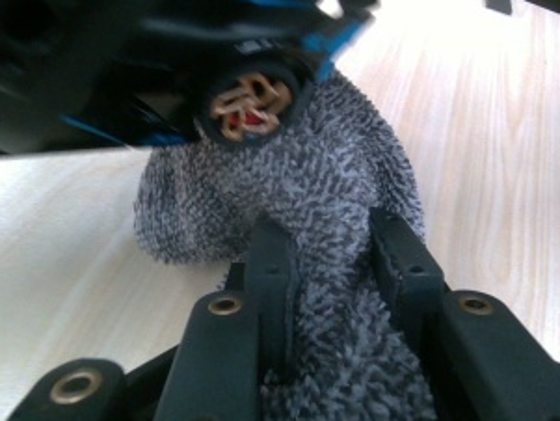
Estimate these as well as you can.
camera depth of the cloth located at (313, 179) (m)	0.079
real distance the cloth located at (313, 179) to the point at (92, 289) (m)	0.105
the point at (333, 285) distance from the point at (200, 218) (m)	0.041
